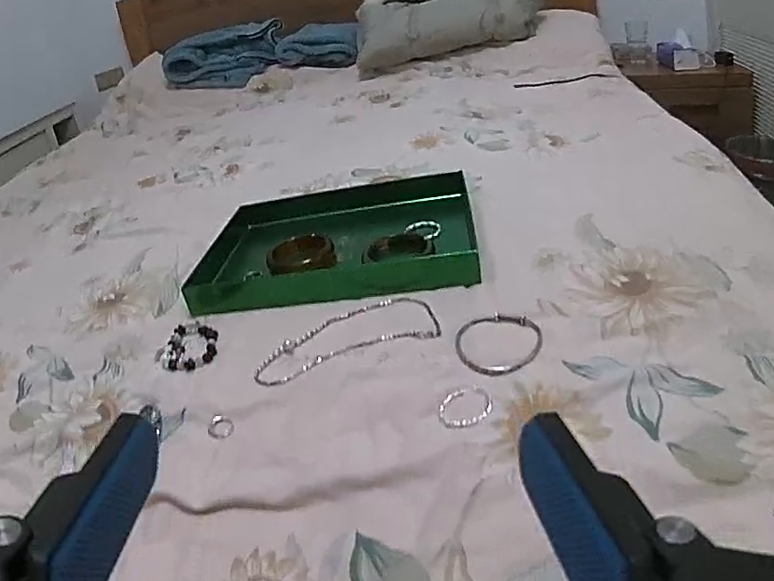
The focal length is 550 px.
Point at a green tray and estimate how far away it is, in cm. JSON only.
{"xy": [354, 215], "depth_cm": 69.0}
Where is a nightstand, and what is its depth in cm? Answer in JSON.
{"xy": [712, 101], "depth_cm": 136.8}
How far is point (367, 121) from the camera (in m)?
1.098
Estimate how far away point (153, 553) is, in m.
0.307
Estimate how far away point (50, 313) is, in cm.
63.2
